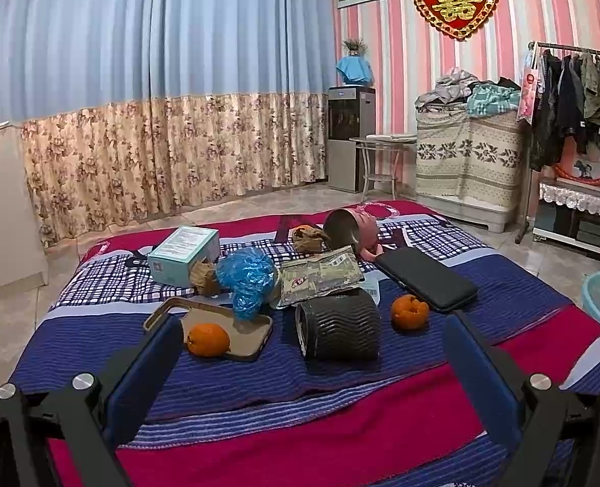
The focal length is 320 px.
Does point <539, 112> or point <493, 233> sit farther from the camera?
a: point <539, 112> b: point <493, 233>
b: point <493, 233>
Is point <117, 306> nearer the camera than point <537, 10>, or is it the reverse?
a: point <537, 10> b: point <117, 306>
b: point <117, 306>
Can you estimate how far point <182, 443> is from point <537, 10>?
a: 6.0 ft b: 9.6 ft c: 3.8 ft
b: 9.6 ft
